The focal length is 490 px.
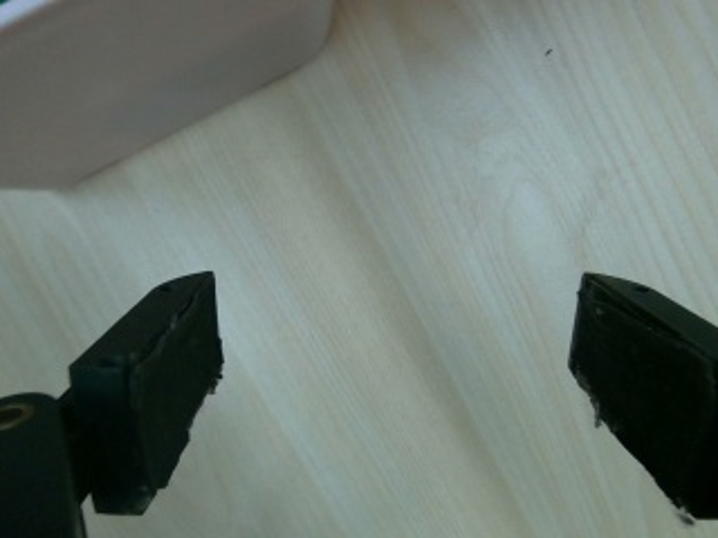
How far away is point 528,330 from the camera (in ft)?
0.749

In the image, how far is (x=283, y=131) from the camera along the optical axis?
209 mm

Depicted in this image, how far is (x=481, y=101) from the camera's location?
0.214 metres

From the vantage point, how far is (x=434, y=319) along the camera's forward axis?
22.4cm

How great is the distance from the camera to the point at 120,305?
0.213 metres

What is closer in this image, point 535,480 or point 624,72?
point 624,72

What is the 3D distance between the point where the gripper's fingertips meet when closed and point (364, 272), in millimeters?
107

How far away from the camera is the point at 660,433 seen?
0.073 meters

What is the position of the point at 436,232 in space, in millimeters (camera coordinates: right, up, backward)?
(34, 17, -219)

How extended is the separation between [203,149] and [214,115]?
15mm

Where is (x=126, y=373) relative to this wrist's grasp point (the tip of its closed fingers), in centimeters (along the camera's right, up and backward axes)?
(-3.7, -0.7, 4.9)

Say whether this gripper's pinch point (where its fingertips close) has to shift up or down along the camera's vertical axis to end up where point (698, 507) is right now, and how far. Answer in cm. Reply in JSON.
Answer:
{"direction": "down", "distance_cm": 2.7}

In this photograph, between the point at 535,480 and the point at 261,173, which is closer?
the point at 261,173

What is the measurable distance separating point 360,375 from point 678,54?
203 mm

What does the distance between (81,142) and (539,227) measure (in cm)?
18.6

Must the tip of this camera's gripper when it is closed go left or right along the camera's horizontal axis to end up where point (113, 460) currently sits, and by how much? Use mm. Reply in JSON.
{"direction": "left", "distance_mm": 41}

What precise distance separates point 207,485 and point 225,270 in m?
0.102

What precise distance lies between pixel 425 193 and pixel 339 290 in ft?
0.188

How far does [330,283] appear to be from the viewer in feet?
0.717

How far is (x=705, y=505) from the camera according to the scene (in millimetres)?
68

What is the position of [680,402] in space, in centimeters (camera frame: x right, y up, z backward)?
(4.5, -1.9, -6.9)

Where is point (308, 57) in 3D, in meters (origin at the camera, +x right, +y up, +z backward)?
(-0.021, 0.086, -0.196)

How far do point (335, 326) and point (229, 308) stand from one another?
1.88 inches

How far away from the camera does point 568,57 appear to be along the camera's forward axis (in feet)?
0.705
